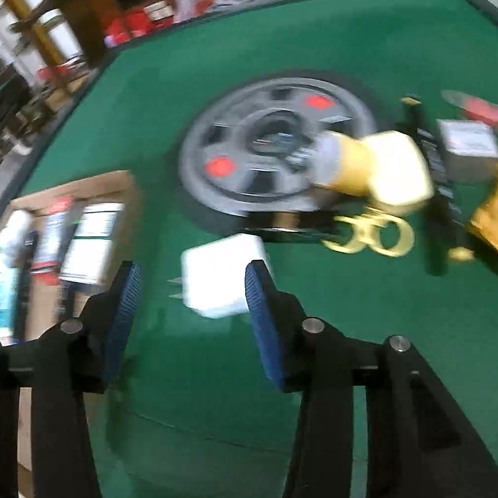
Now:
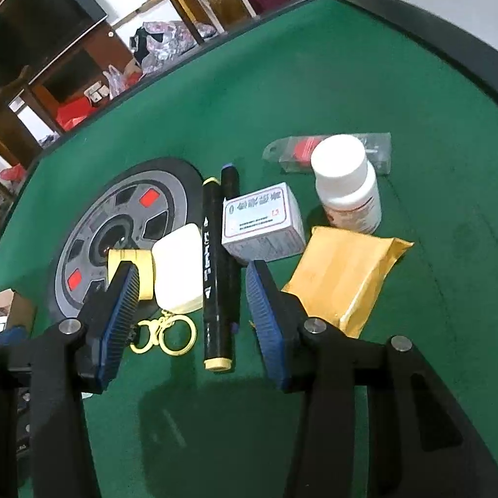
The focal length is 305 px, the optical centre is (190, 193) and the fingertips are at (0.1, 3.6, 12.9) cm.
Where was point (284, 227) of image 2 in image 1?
[494, 155]
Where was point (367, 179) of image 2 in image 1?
out of view
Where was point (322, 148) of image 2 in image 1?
out of view
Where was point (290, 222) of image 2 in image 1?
[497, 154]
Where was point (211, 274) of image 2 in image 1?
[436, 179]
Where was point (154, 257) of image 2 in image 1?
[371, 153]
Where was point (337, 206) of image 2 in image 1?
out of view
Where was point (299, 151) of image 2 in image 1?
[471, 104]
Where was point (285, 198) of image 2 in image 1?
[489, 135]
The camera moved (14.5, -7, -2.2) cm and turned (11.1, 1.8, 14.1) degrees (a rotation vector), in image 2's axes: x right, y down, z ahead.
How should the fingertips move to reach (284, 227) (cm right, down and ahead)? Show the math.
Same point in image 1: (494, 155)
Lens distortion: too large to triangulate
Depth: about 16.3 cm
Right of the camera: about 5.2 cm
Down from the camera: about 1.9 cm
Offset = (right, down, depth) - fingertips = (5.2, 1.9, 16.3) - (0.1, 3.6, 12.9) = (5.1, -1.7, 3.4) cm
Would the fingertips close on that exact spot? no
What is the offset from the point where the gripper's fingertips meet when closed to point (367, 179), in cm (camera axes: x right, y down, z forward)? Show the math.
Same point in image 1: out of view, so can't triangulate
Depth: about 13.3 cm
Right of the camera: about 8.8 cm
Down from the camera: about -0.7 cm
Offset = (right, down, depth) - fingertips = (8.8, -0.7, 13.3) - (0.1, 3.6, 12.9) = (8.7, -4.3, 0.4) cm
Would the fingertips close on that exact spot? no
